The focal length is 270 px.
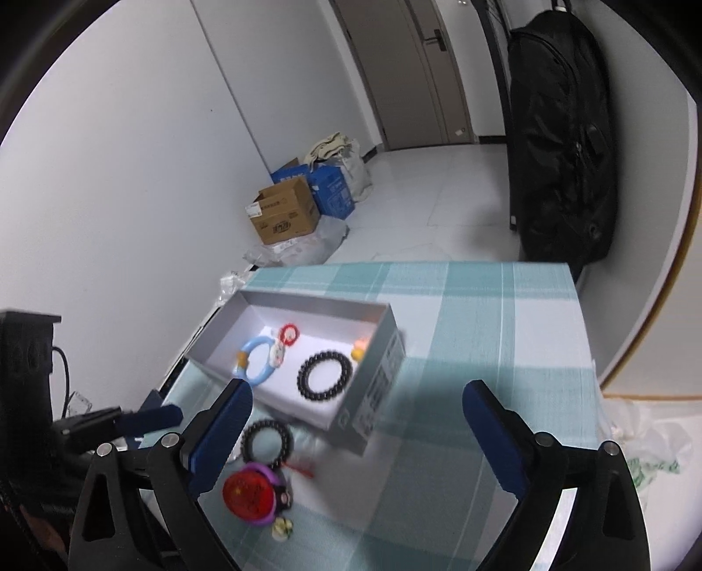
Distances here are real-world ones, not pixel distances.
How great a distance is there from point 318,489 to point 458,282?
23.5 centimetres

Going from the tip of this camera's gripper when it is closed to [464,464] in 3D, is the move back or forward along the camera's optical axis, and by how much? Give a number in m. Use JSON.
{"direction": "forward", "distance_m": 0.019}

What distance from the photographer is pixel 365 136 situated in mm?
2099

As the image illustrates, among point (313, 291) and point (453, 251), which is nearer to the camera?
point (313, 291)

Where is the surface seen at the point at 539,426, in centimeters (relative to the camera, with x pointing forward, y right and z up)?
(14.4, 12.6, -8.5)

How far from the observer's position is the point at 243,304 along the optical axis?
285mm

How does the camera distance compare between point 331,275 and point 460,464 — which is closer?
point 460,464

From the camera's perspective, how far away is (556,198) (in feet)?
0.963

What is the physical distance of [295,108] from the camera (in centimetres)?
131.6

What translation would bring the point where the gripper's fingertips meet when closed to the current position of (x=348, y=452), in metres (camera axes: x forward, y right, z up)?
(0.052, -0.009, -0.074)

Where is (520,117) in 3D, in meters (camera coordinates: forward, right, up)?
(0.285, 0.248, 0.288)

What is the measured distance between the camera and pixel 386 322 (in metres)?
0.188

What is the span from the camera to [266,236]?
116.5 centimetres

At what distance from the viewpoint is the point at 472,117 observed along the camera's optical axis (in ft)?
5.598

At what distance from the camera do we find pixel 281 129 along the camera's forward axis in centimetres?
126.2

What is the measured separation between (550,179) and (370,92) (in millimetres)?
2340

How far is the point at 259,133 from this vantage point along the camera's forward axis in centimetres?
113.6

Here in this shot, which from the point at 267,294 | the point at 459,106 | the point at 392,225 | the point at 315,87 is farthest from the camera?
the point at 459,106

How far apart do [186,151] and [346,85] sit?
1638mm

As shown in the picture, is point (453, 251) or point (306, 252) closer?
point (453, 251)

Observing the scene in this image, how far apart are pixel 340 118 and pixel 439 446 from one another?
220.9 centimetres

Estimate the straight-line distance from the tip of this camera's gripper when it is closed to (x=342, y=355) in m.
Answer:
0.115

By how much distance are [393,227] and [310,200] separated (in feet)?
1.329

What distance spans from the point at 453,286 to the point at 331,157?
4.290 ft

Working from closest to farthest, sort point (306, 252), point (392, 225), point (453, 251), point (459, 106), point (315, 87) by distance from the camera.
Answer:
point (453, 251)
point (306, 252)
point (392, 225)
point (315, 87)
point (459, 106)

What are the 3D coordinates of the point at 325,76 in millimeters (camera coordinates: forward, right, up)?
(1485, -249, 1721)

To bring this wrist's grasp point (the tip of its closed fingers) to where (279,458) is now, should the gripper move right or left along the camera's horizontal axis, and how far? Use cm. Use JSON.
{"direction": "left", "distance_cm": 6.5}
